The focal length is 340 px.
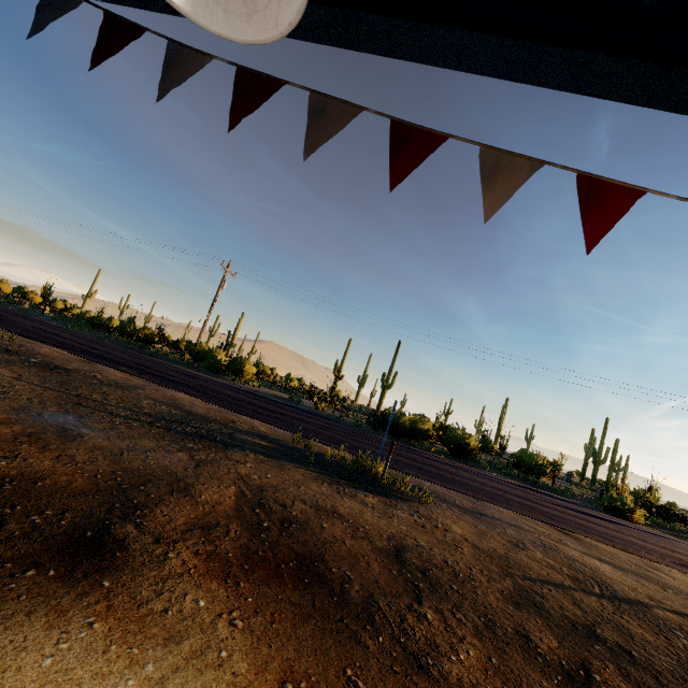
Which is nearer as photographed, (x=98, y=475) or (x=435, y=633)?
(x=435, y=633)

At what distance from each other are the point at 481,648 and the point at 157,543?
301cm

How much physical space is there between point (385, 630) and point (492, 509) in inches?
272

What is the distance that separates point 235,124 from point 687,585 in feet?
38.7

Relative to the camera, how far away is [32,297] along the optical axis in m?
42.2

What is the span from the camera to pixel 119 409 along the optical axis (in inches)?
266

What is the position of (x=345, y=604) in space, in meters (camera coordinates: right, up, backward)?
(0.01, -2.30, -3.03)

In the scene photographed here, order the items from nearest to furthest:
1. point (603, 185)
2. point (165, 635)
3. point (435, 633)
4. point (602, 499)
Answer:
1. point (603, 185)
2. point (165, 635)
3. point (435, 633)
4. point (602, 499)

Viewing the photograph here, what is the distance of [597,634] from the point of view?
3.92 meters

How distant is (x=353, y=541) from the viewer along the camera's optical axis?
429 centimetres

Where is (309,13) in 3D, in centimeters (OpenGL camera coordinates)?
(-22, 204, -212)

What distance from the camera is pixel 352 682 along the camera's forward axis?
2.26 m

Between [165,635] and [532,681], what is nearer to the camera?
[165,635]

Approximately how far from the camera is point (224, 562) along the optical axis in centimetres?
303

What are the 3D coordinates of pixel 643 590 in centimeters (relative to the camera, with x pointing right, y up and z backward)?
(526, -433, -604)

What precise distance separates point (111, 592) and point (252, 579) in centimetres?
106

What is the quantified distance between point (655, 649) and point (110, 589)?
5793mm

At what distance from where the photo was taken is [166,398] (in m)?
9.10

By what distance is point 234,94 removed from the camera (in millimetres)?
2020

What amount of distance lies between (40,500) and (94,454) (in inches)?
53.7

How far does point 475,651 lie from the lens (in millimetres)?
2994

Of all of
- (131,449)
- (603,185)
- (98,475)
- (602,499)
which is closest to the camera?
(603,185)

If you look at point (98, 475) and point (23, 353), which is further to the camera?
point (23, 353)
